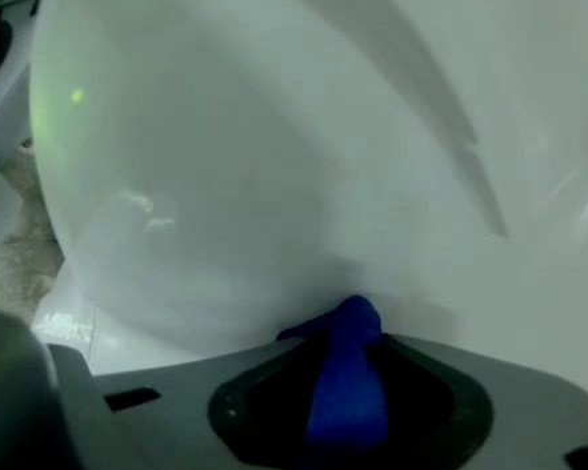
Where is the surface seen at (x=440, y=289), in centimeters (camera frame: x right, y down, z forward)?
(7.3, 2.8, 8.2)

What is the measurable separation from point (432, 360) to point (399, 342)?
0.023 m

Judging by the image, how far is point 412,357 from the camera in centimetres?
6.1

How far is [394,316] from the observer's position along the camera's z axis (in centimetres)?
8.9

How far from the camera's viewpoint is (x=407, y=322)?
0.087 meters

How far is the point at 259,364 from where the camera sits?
0.068 m

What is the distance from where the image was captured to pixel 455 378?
41 millimetres

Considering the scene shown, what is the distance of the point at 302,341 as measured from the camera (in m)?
0.089

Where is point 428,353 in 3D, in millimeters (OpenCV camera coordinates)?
(51, 48, 60)

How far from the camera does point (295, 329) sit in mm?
95

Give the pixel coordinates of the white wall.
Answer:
(318,117)

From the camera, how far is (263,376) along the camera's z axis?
5.9 centimetres
